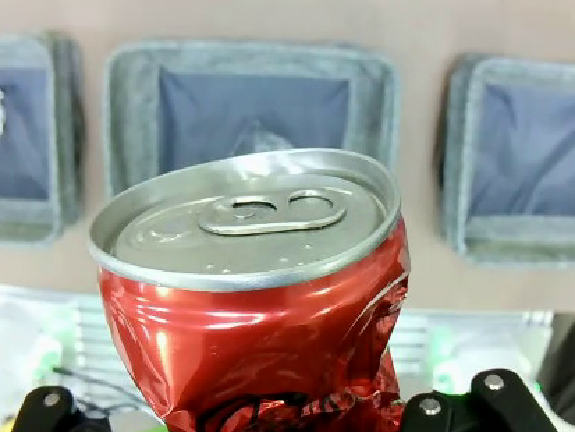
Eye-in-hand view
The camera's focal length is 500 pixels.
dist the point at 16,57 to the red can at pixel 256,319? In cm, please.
The distance is about 55.3 cm.

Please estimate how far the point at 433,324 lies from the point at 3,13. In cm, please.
Around 76.3 cm, point to point.

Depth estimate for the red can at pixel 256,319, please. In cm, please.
9.9 cm.

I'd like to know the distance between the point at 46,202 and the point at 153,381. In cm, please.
Best guess: 53.2 cm.

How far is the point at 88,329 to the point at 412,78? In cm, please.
They're about 62.8 cm apart.

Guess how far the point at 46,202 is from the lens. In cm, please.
56.9 cm.

